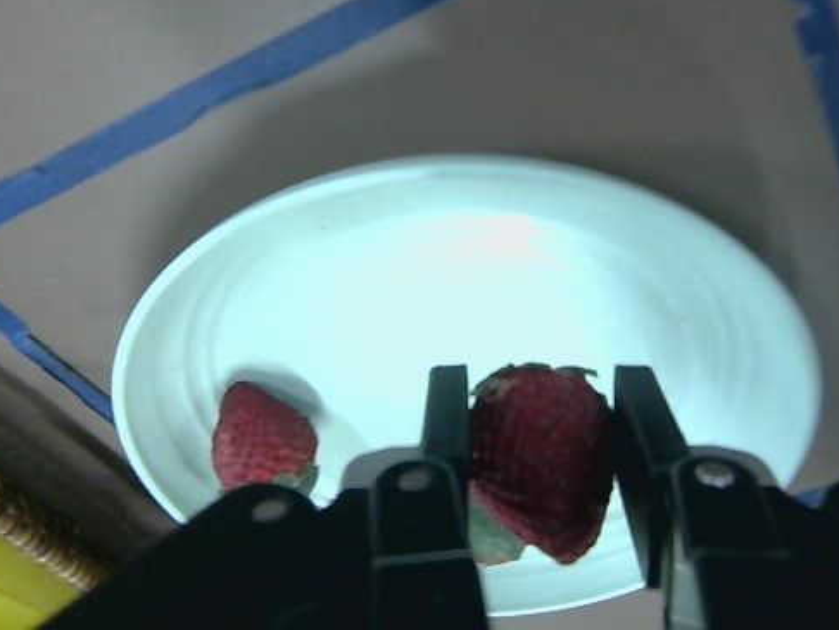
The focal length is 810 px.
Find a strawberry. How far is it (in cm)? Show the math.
Location: (539, 423)
Opposite edges: (541, 365), (541, 548)
Span in the image = 548 - 365 = 183 px
Real span: about 3.1 cm
Distance = focal length * real span / span in the image = 810 * 3.1 / 183 = 13.7 cm
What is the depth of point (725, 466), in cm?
11.1
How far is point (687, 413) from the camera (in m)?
0.246
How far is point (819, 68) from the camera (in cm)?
18.8
